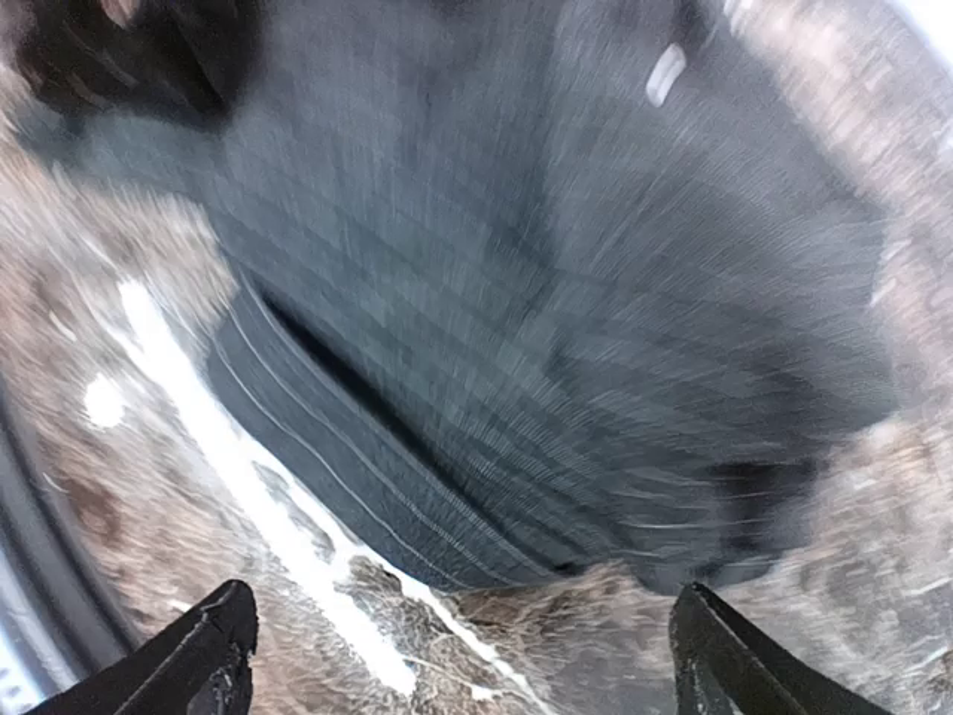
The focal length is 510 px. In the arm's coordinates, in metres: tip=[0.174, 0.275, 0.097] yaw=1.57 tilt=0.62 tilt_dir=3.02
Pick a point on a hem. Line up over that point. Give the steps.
Hem: pixel (448, 493)
Where the gripper would land: (447, 549)
Offset right in the picture: about 0.000 m
Offset up in the picture: about 0.019 m
Picture right, in the arm's axes = (cos(yaw), sin(yaw)) = (cos(1.57), sin(1.57)) = (0.001, 1.000)
Picture up, in the arm's axes = (-sin(yaw), cos(yaw)) = (-1.000, 0.001)
Move = offset right * picture right + offset up * picture up = 0.000 * (0.001, 1.000) + 0.019 * (-1.000, 0.001) = (-0.019, 0.000) m
Goal = tip + move = (0.174, 0.275) + (-0.019, 0.000) = (0.155, 0.275) m
Distance to move = sqrt((-0.019)^2 + 0.000^2) = 0.019 m
Lined up already (within 0.02 m)? 0.019 < 0.02, so yes
